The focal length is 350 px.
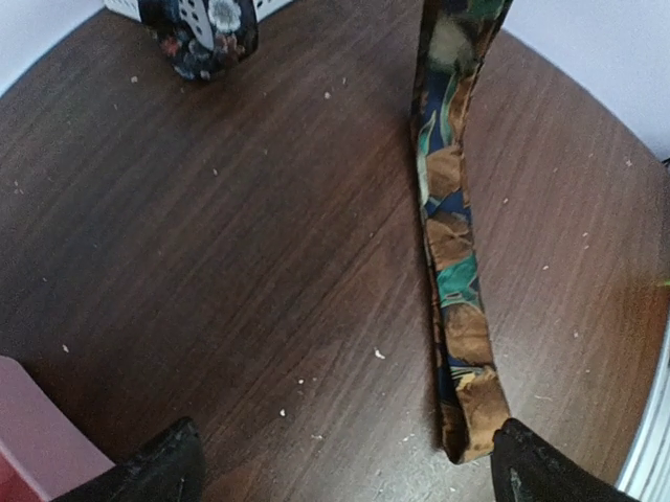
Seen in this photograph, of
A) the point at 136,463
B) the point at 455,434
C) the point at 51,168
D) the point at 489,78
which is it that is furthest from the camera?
the point at 489,78

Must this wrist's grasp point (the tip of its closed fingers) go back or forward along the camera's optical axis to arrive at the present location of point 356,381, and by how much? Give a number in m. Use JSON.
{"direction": "forward", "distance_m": 0.107}

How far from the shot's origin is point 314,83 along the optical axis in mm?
260

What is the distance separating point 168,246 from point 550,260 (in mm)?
275

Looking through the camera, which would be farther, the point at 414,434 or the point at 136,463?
the point at 414,434

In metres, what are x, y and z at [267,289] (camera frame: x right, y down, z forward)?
(-0.046, 0.017, 0.209)

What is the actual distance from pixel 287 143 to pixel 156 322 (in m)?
0.150

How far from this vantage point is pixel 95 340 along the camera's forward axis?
7.26 inches

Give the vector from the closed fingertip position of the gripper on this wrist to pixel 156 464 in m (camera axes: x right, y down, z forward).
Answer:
(-0.046, -0.004, -0.026)

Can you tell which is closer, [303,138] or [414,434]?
[414,434]

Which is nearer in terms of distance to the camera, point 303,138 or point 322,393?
point 322,393

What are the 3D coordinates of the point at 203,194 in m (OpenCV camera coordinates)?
(-0.094, -0.045, 0.222)

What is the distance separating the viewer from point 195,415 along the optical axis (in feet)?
0.596

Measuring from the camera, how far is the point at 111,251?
202 mm

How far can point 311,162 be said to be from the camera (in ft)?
0.780

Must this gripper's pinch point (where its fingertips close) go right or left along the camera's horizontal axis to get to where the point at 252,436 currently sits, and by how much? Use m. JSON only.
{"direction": "left", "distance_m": 0.054}

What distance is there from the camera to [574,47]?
12.21 inches

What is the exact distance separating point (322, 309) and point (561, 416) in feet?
0.628

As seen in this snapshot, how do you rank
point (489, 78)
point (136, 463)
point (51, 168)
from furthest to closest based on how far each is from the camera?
point (489, 78), point (51, 168), point (136, 463)

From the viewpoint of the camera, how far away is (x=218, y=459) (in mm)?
176

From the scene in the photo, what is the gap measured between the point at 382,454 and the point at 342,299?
0.098 m

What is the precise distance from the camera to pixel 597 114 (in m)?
0.310

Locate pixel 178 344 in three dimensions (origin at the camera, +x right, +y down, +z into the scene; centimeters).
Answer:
(-9.9, 5.0, 19.2)

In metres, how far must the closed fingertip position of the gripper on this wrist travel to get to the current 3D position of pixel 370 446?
0.113

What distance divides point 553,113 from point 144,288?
1.278 feet

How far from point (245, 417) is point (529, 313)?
0.201 meters

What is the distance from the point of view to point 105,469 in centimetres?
16.1
